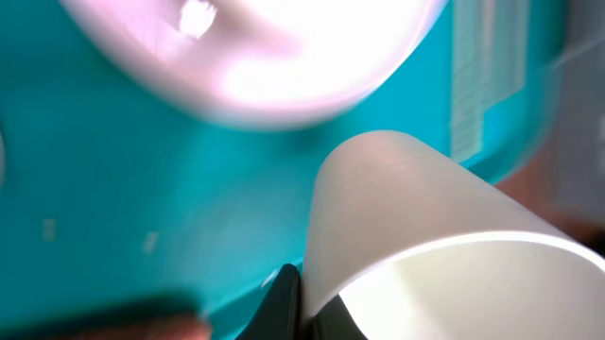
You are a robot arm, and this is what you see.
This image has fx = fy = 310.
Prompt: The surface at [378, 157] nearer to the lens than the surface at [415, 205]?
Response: nope

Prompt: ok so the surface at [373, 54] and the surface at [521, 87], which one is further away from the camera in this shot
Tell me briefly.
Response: The farther one is the surface at [521, 87].

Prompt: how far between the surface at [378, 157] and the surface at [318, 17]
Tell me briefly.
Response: About 9.9 cm.

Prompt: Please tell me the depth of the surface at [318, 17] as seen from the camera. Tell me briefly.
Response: It's roughly 16.7 cm from the lens.

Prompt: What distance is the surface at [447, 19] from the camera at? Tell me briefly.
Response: I'd say 20.4 cm.

